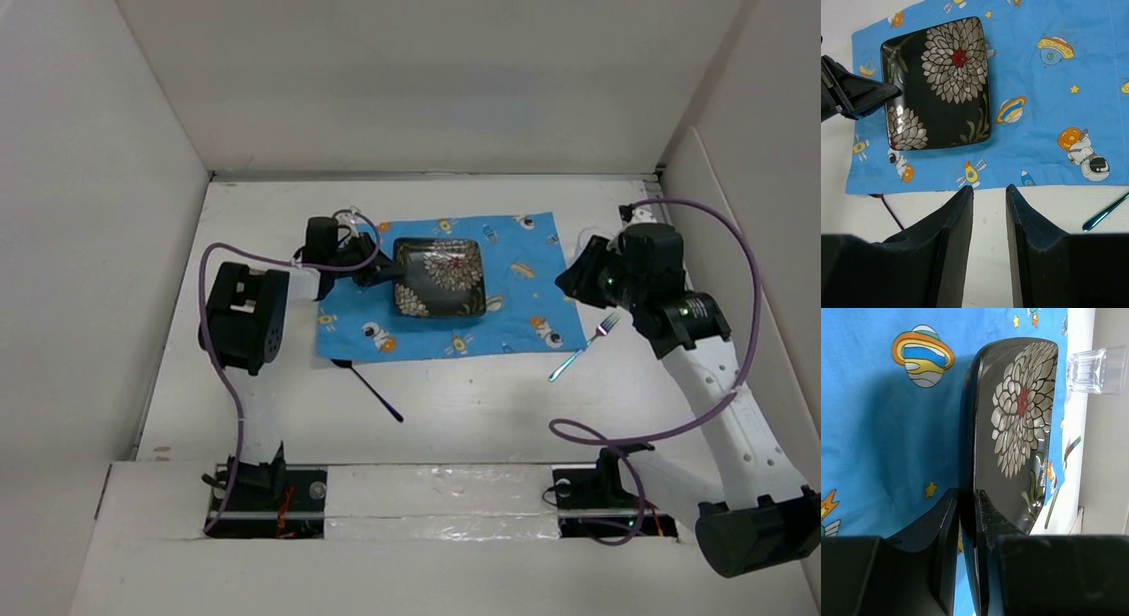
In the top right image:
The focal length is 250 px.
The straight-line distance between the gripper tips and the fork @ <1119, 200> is 0.24 m.
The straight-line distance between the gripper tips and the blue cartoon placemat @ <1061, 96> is 0.25 m.
